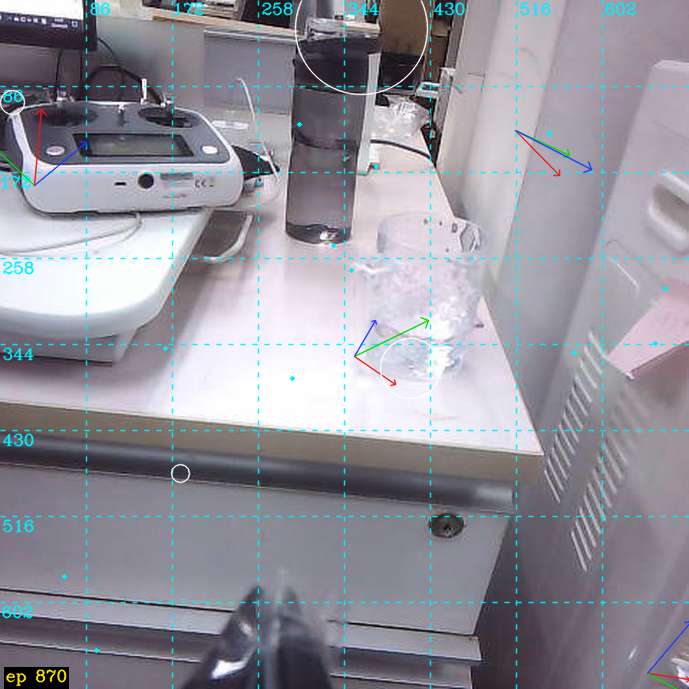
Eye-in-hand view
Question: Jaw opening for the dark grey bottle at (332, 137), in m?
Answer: 0.068 meters

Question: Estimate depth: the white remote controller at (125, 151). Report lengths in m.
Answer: 0.505 meters

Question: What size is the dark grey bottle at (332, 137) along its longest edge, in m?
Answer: 0.192 meters

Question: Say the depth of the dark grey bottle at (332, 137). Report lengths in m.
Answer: 0.619 meters

